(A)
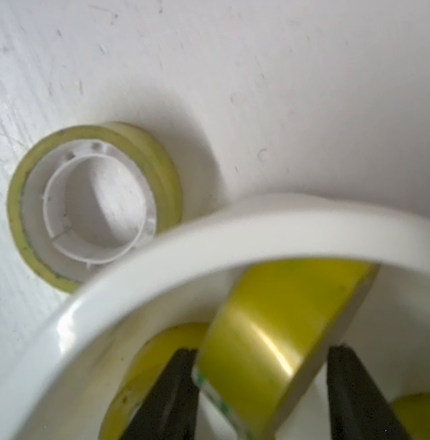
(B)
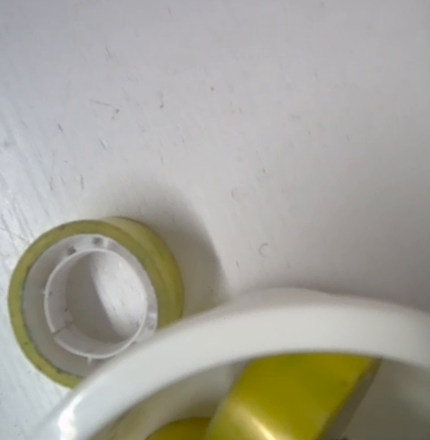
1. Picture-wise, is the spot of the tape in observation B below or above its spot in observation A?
below
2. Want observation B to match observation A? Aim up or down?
down
